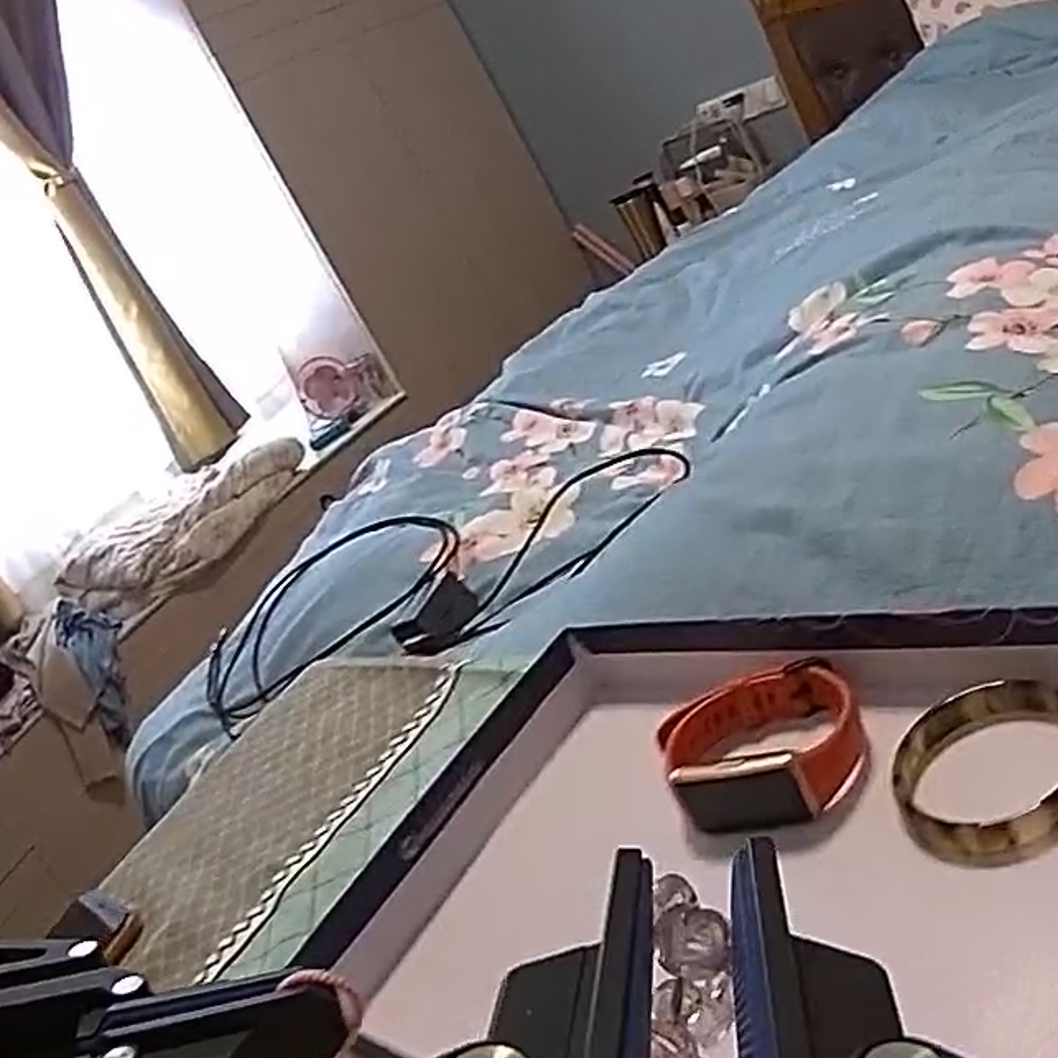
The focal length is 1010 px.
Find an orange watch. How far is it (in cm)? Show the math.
Pixel: (737, 795)
Endpoints: (669, 780), (860, 724)
Size in pixels = sqrt((860 - 669)^2 + (780 - 724)^2) = 199 px
Real size: about 6.1 cm
Depth = focal length * real size / size in pixels = 1010 * 6.1 / 199 = 31.0 cm
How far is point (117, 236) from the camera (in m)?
2.201
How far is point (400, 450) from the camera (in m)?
1.228
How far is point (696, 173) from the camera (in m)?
2.451
